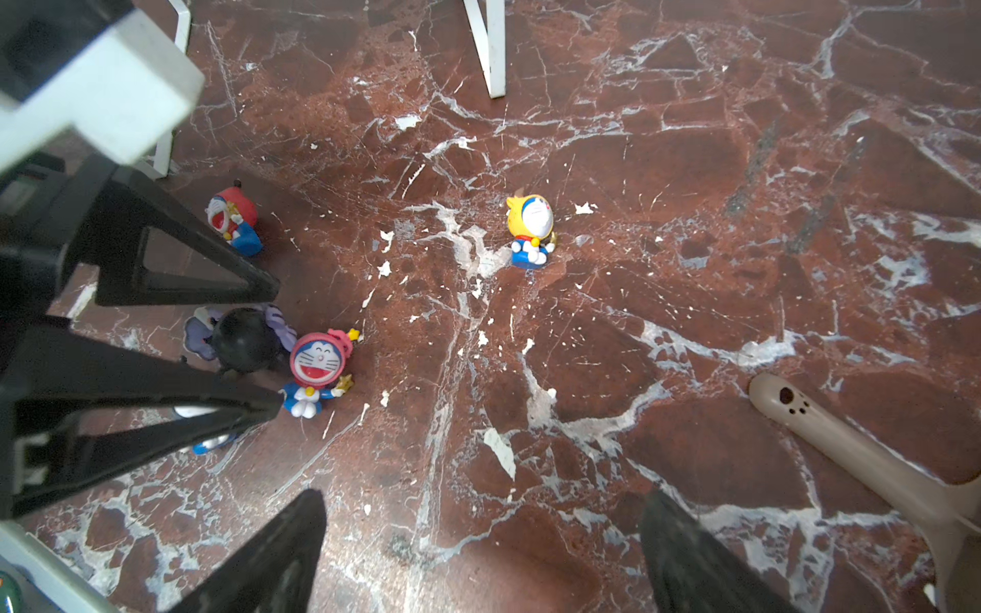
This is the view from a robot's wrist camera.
If every pixel's x is replaced by image width minus x, does the yellow-headed figurine at x=528, y=228 then sit to the right or left of the purple-and-black figurine at x=241, y=340?
Answer: left
Would a gripper nudging the purple-and-black figurine at x=241, y=340 straight to the image's closest side edge push it left or right?
Answer: left
Suppose a robot labels objects in order along a horizontal pass, and the yellow-headed figurine at x=528, y=228 gets a later label than the pink-headed figurine at x=317, y=366. Did it start at the right or left?
Answer: left
With y measured upward from the image's bottom edge, is the y of the yellow-headed figurine at x=528, y=228 less than the y of the pink-headed figurine at x=317, y=366?
Answer: no
